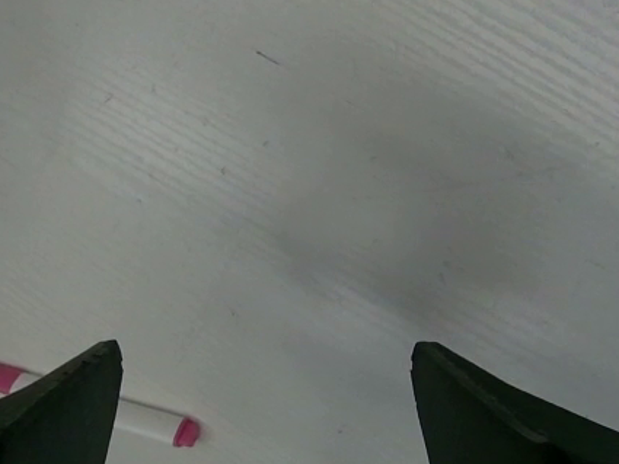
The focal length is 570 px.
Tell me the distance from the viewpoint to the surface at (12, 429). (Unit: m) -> 0.084 meters
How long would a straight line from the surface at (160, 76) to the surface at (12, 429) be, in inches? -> 6.2 inches
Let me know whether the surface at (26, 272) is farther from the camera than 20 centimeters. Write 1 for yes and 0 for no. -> 1
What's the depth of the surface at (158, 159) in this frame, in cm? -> 22.2 centimeters
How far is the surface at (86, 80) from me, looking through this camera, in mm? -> 223 millimeters
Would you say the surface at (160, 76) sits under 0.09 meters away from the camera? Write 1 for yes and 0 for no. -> 0
